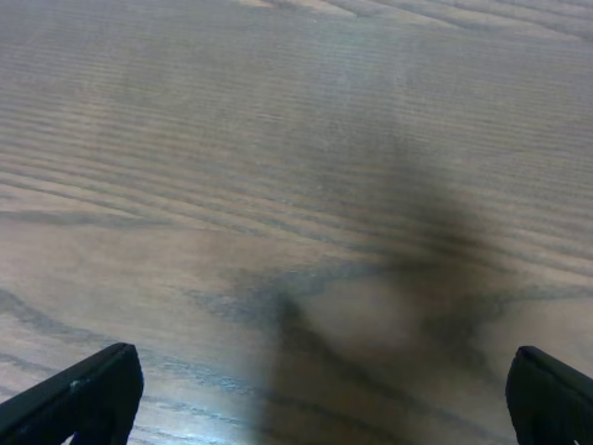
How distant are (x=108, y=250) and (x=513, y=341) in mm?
212

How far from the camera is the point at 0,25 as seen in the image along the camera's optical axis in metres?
0.300

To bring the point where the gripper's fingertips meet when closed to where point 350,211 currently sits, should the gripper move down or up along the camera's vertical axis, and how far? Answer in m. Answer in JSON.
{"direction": "up", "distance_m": 0.040}

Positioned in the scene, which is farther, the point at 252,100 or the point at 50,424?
the point at 252,100

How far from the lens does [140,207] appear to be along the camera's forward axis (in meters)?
0.229

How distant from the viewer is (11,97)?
0.886 feet

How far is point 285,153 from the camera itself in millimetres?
239

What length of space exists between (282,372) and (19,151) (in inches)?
8.12

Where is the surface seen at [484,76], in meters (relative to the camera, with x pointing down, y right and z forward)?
(-0.097, 0.124, 0.256)

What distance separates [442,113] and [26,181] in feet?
0.828

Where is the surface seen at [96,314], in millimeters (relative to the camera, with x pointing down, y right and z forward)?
(46, -99, 205)

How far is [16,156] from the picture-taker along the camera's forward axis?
0.818 ft

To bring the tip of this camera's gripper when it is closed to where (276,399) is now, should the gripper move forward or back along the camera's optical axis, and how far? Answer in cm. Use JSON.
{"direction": "forward", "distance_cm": 8.8}

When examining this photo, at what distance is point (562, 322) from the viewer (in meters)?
0.188

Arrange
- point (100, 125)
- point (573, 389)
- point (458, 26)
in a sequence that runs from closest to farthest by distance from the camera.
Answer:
point (573, 389) < point (100, 125) < point (458, 26)

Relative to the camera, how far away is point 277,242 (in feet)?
0.706

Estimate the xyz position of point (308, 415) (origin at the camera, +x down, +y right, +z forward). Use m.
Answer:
(0.087, 0.005, 0.179)

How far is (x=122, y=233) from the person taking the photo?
0.732 feet

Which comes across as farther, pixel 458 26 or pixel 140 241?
pixel 458 26

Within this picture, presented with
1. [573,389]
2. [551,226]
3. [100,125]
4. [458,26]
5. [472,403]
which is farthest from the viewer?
[458,26]

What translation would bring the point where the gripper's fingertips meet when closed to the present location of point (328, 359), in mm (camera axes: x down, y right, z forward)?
(31, 10, 94)

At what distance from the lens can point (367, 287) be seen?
0.202 metres

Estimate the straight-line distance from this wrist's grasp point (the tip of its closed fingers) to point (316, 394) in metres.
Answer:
0.098

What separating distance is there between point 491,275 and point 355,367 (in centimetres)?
8.5

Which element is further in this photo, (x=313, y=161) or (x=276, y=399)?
(x=313, y=161)

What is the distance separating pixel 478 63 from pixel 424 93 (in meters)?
0.047

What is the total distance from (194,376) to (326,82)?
19.0 cm
